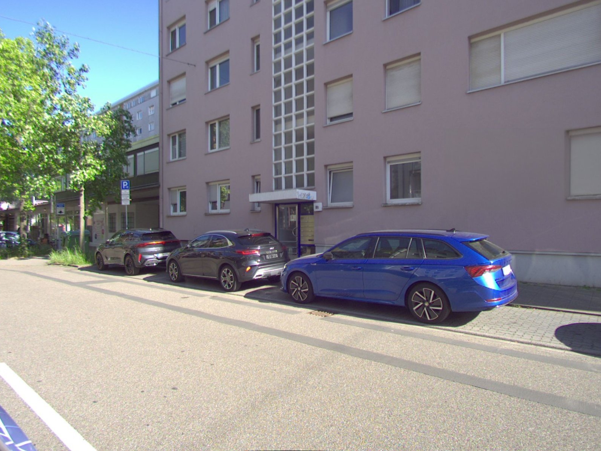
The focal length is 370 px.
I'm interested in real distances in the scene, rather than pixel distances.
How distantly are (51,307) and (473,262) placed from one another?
26.3 ft

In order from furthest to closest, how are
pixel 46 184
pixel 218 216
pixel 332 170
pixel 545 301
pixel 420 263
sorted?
pixel 46 184
pixel 218 216
pixel 332 170
pixel 545 301
pixel 420 263

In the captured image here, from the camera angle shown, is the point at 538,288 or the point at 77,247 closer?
the point at 538,288

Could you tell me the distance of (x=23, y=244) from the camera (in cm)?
2157

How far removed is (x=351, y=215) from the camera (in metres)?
12.1

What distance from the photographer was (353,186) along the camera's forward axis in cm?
1203

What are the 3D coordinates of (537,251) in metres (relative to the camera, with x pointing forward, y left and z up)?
(8.87, -5.50, -0.59)

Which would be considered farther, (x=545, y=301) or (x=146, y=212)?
(x=146, y=212)

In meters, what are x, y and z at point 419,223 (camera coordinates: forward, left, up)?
(10.64, -3.35, 0.07)

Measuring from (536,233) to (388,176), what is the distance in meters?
4.16

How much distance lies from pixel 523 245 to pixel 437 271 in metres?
4.40

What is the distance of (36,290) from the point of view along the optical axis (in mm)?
9863

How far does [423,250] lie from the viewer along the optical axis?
6166 millimetres

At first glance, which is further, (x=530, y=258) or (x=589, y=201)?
(x=530, y=258)

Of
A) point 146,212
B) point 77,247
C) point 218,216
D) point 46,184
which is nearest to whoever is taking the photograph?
point 218,216

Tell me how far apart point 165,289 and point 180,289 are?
16.5 inches

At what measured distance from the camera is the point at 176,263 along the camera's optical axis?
36.1 feet

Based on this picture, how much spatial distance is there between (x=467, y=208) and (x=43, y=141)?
60.1ft

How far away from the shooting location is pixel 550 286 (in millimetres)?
8524

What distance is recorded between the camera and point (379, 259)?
21.6 ft

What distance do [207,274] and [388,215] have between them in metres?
5.51

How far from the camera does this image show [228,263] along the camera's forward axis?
9.19 metres

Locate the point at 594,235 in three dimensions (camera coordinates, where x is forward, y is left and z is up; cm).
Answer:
(819, -627, -20)
